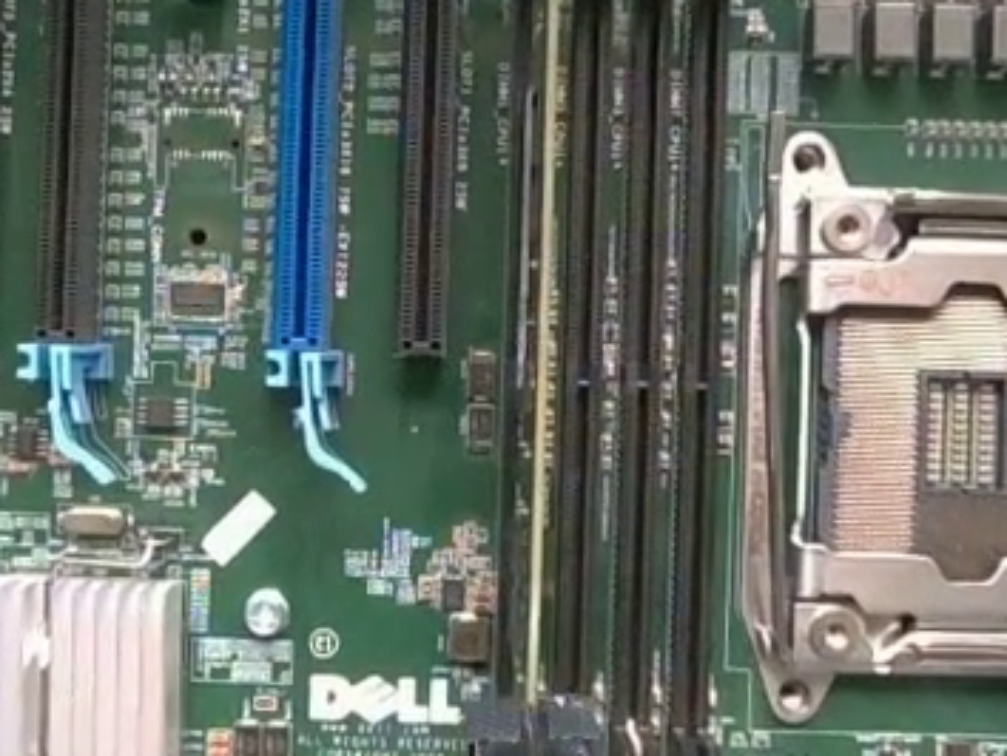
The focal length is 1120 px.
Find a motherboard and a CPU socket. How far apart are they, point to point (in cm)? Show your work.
Motherboard: at (695, 245), depth ≈ 19.5 cm
CPU socket: at (960, 399), depth ≈ 19.5 cm
Difference across the image ≈ 5.4 cm
Depth difference = 19.5 - 19.5 = 0.0 cm
Distance = √(difference across the image² + depth difference²) = √(5.4² + 0.0²) = 5.4 cm
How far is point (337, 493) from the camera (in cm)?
19.7
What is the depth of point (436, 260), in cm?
19.3
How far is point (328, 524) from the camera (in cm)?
19.7
